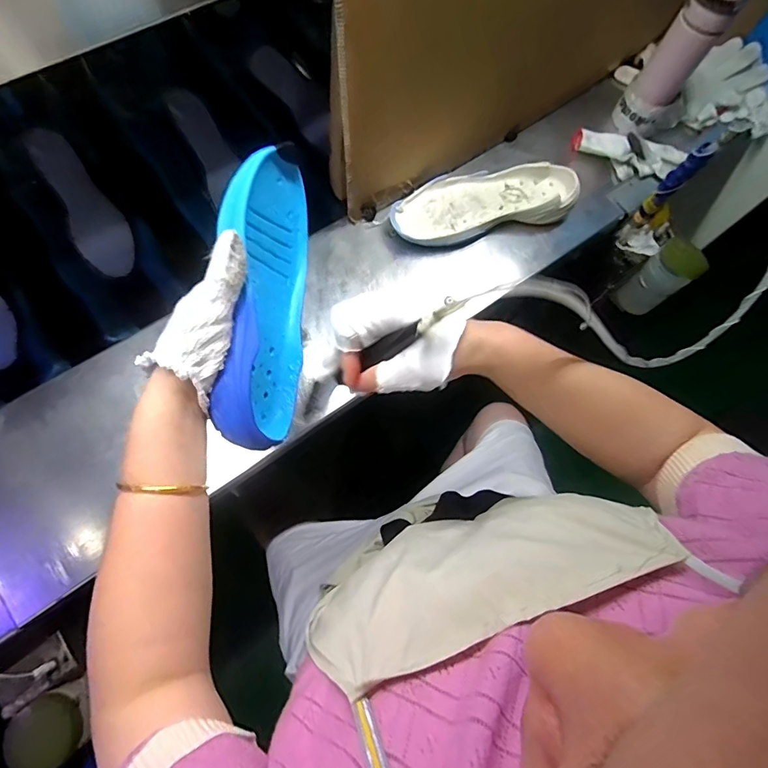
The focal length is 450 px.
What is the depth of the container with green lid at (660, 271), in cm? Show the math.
Edge pixels: (619, 309), (697, 248)
Real span ≈ 17.1 cm
Apparent span = √((697 − 619)² + (309 − 248)²) = 99 px
Distance = focal length × real span ÷ apparent span = 450 × 17.1 ÷ 99 = 77.7 cm
